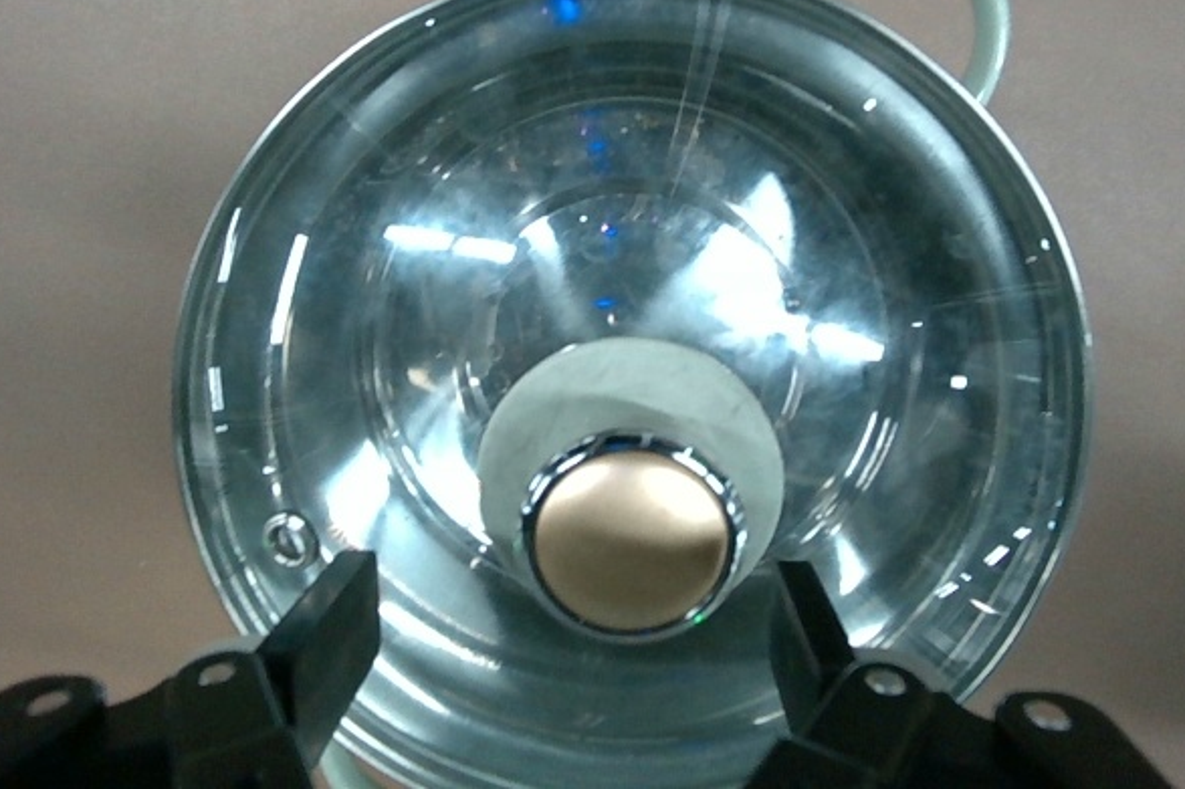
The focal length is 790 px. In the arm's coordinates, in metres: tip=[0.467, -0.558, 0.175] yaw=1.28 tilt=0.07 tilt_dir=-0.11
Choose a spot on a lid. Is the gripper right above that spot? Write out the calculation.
Lid: pixel (638, 285)
Where the gripper would land: (574, 609)
Gap right in the picture: about 0.017 m
Gap up in the picture: about 0.061 m
Picture right, in the arm's axes = (cos(yaw), sin(yaw)) = (cos(1.28), sin(1.28)) = (0.287, 0.958)
Picture up, in the arm's axes = (-sin(yaw), cos(yaw)) = (-0.958, 0.287)
Move = gap right * picture right + gap up * picture up = 0.017 * (0.287, 0.958) + 0.061 * (-0.958, 0.287) = (-0.054, 0.034) m
Target = tip + move = (0.467, -0.558) + (-0.054, 0.034) = (0.413, -0.524) m
Length of the move = sqrt((-0.054)^2 + 0.034^2) = 0.064 m
Lined up (within 0.02 m)? 0.064 >= 0.02, so no
